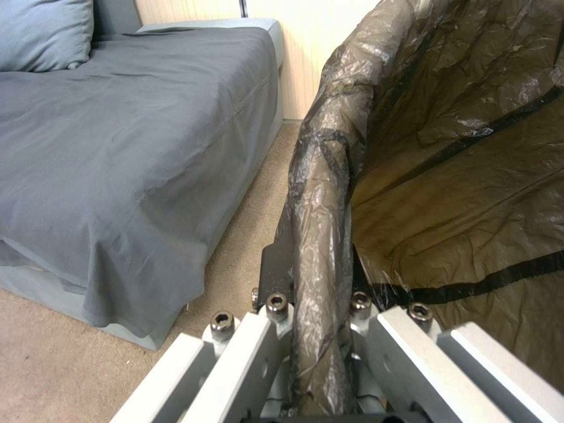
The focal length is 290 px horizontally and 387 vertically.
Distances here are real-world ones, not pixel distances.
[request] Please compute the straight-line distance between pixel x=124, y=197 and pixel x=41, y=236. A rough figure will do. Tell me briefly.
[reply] approx 0.12 m
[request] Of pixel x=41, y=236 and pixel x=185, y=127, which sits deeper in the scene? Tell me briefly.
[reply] Farther: pixel x=185, y=127
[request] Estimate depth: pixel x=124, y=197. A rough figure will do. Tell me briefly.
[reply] About 0.40 m from the camera.
